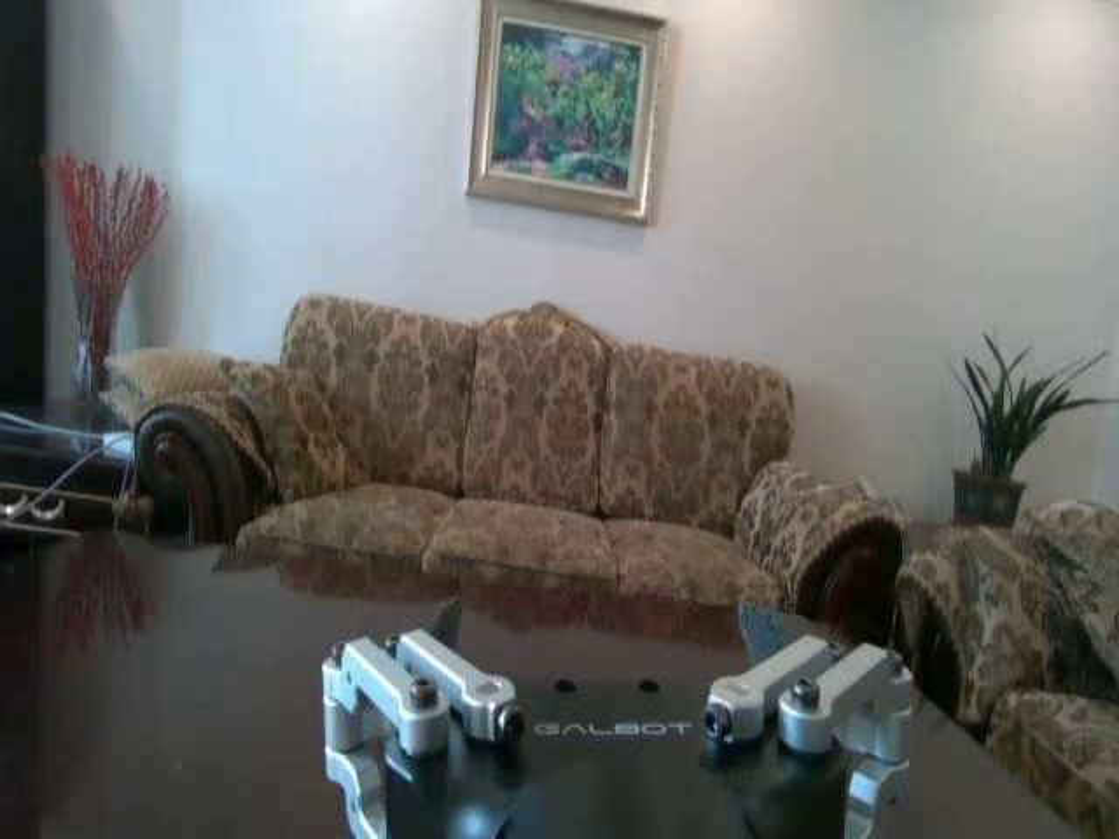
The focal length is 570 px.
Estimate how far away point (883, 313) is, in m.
2.58
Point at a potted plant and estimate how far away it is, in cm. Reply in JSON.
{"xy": [999, 430], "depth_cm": 236.8}
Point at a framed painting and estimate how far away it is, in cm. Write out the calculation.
Location: (569, 109)
Opposite edges: (475, 102), (656, 116)
Apparent size = √((656 - 475)² + (116 - 102)²) = 182 px
Physical size ≈ 79.1 cm
Depth = focal length × physical size / apparent size = 570 × 79.1 / 182 = 247.7 cm
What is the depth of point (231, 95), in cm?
246.5
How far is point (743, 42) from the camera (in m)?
2.50
